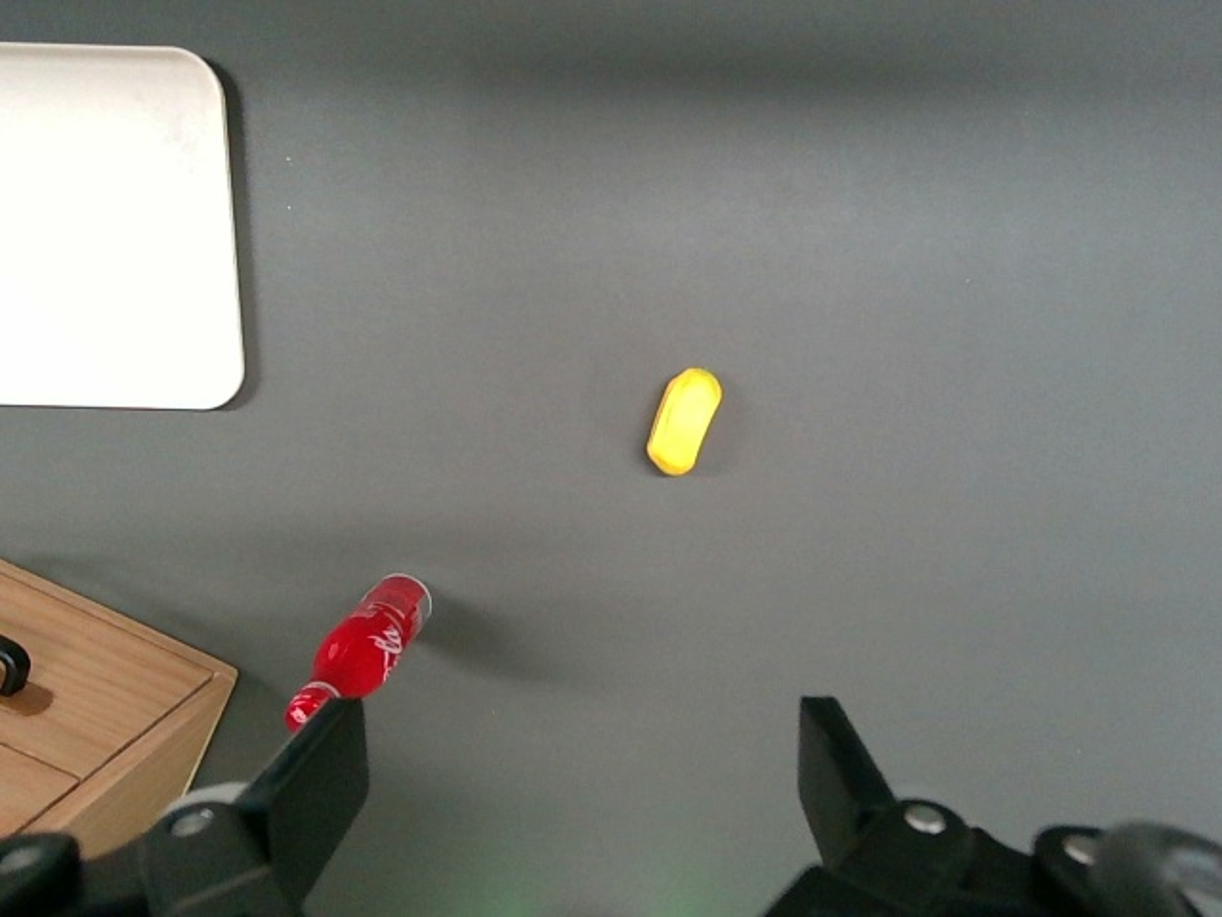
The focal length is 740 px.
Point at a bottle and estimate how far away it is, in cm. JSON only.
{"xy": [358, 654], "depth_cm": 49.9}
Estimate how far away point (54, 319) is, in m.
0.581
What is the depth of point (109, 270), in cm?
57.3
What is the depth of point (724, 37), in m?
0.541
